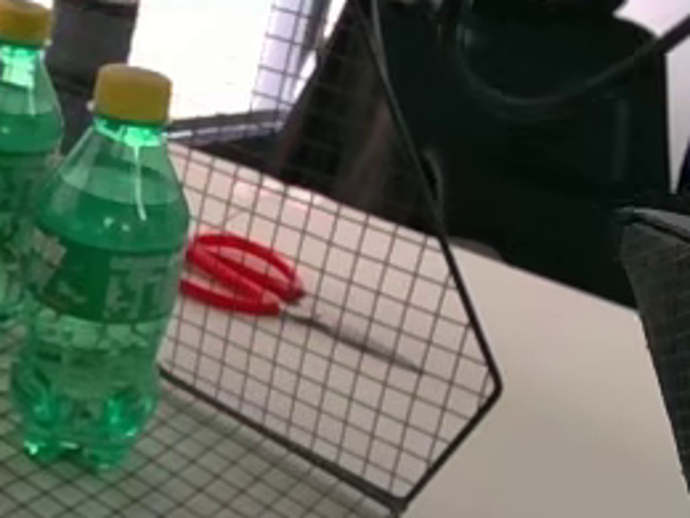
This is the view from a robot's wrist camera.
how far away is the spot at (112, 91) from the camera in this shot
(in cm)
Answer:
36.9
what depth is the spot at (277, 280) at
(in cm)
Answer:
62.8
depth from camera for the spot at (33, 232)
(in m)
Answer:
0.376
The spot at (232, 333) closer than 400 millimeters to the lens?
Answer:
nope
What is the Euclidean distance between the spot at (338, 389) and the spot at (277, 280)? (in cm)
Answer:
10.6
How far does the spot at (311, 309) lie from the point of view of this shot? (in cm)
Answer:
62.3
